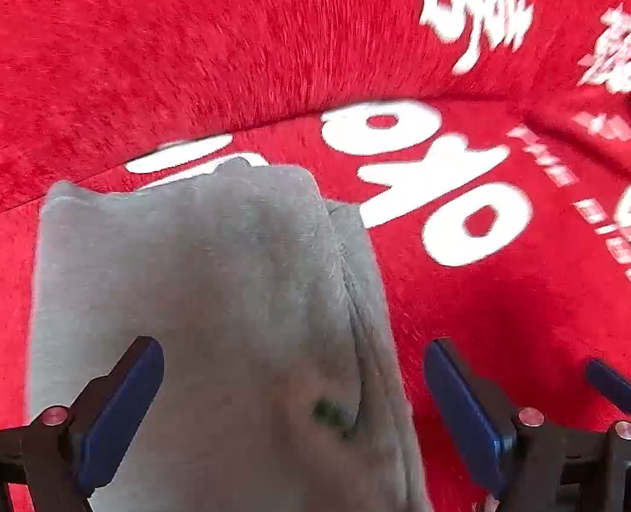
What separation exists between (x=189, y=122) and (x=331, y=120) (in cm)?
12.2

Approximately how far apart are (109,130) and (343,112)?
205 mm

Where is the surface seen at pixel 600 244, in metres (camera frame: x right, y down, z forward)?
(0.253, -0.007, 0.252)

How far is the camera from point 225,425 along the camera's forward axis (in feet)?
0.56

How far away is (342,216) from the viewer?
23.3 centimetres

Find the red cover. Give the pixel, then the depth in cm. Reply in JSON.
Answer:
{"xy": [171, 13], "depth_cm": 20.8}

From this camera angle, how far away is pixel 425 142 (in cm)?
29.5

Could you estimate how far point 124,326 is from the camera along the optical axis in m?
0.20

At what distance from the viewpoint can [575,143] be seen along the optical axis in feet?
1.05

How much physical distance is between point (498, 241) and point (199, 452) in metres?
0.23

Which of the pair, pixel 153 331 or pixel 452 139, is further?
pixel 452 139

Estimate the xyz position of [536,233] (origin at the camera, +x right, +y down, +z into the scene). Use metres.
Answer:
(0.174, -0.015, 0.252)

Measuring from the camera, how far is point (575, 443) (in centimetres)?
6.1

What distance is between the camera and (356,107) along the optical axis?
0.31m

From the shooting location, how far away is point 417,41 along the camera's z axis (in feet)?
0.91

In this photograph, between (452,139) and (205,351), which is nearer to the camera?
(205,351)

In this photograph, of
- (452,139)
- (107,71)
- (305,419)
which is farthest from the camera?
(452,139)

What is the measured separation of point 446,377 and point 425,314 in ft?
0.39
